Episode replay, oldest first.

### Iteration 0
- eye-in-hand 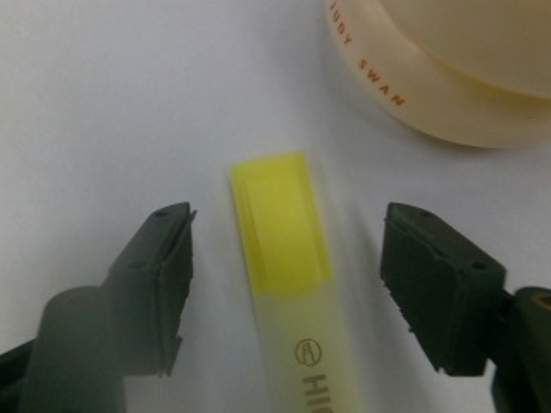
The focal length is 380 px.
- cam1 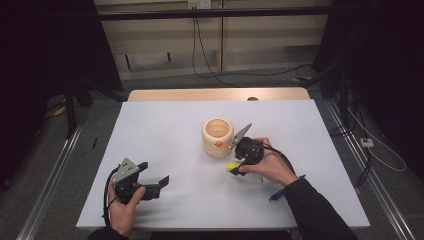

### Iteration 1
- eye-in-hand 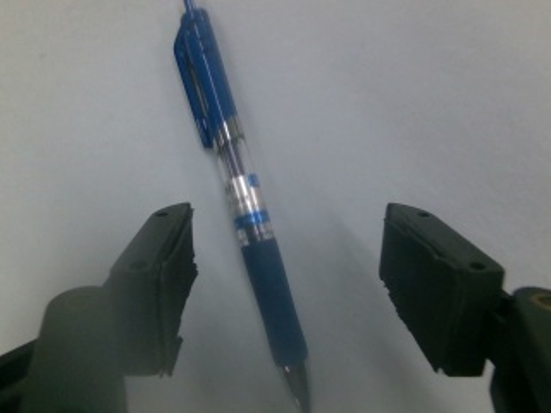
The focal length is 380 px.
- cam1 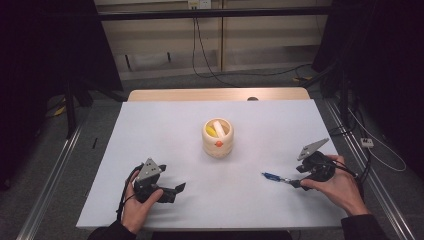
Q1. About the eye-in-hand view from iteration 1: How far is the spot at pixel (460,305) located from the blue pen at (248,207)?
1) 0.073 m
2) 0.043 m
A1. 1) 0.073 m

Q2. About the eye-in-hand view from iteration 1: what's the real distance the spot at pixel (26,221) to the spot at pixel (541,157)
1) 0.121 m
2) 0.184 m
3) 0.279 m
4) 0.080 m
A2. 2) 0.184 m

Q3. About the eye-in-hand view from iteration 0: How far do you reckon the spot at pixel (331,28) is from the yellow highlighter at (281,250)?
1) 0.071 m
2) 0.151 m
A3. 1) 0.071 m

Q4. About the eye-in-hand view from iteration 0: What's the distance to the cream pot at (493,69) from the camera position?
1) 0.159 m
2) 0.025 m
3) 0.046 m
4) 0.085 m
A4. 4) 0.085 m

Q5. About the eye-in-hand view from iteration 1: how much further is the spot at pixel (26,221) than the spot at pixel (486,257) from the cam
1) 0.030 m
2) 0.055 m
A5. 2) 0.055 m

